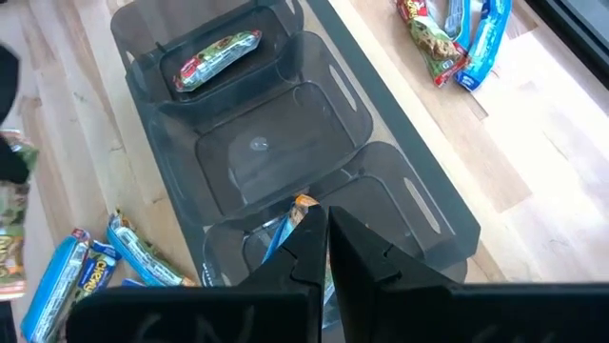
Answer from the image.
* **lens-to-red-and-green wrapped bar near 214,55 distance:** 38.2 centimetres
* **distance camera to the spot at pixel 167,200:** 37.1 centimetres
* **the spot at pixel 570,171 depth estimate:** 32.7 centimetres
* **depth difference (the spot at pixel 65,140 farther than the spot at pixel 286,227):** 9.2 centimetres
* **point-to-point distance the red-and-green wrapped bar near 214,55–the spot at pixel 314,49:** 12.4 centimetres
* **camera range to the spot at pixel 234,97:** 36.4 centimetres
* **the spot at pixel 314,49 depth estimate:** 36.0 centimetres
